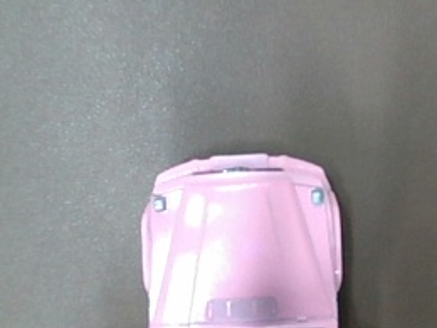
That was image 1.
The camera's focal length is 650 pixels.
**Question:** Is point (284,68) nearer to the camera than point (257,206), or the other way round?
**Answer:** point (257,206)

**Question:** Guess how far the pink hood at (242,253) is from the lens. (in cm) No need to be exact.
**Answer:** approx. 16 centimetres

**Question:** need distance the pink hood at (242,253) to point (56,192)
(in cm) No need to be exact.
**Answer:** approx. 6 centimetres

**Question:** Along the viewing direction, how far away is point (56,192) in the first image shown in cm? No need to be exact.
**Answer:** approx. 19 centimetres

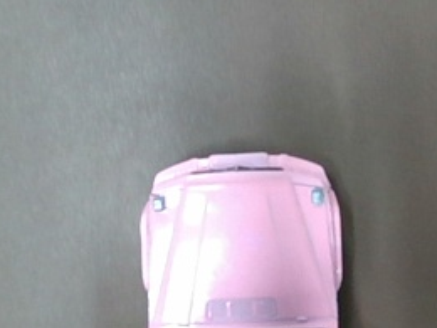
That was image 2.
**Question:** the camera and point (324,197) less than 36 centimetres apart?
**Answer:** yep

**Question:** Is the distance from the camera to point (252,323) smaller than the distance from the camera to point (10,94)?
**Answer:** yep

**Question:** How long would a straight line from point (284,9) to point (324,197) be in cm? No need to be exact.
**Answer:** approx. 6 centimetres

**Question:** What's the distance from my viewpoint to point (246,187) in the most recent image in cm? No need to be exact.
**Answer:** approx. 16 centimetres

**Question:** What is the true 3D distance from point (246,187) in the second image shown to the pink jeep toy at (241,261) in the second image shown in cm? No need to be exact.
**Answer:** approx. 2 centimetres

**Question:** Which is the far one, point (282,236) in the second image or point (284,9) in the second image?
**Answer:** point (284,9) in the second image

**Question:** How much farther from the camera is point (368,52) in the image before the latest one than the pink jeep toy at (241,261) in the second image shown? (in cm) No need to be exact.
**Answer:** 3 centimetres

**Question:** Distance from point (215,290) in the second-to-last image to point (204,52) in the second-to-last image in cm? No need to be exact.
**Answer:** approx. 7 centimetres

